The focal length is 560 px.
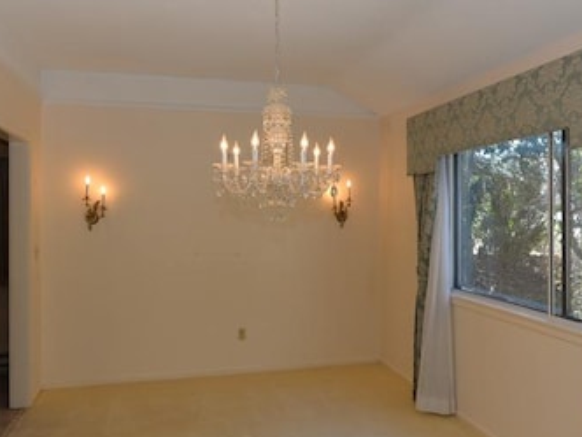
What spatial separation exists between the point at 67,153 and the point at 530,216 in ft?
12.8

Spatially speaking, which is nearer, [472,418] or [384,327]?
[472,418]

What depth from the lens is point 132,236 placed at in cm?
520

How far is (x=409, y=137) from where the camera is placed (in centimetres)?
491

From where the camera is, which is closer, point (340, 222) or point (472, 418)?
point (472, 418)

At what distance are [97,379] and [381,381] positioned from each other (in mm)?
2684

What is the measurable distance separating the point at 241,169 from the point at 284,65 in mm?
2074

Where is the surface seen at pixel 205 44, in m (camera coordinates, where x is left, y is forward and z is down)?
(0.66, 4.27, -1.33)

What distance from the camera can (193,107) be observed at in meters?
5.38

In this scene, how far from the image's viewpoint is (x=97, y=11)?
11.7ft

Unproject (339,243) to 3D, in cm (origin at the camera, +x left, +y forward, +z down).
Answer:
(-49, 582, 26)

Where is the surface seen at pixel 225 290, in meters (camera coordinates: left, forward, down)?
(0.66, 5.47, 0.72)

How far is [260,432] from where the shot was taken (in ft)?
13.2

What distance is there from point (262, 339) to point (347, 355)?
0.95m

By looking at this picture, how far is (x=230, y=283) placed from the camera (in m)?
5.49

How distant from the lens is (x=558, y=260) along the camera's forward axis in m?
3.56

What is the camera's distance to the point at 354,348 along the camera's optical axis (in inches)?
231

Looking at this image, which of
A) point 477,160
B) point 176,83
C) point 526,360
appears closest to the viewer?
point 526,360

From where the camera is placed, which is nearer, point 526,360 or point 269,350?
point 526,360

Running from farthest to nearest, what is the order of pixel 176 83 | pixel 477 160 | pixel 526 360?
1. pixel 176 83
2. pixel 477 160
3. pixel 526 360

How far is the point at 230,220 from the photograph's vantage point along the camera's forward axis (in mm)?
5500

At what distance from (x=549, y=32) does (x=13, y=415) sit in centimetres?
466

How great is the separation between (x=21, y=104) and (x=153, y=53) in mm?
1109
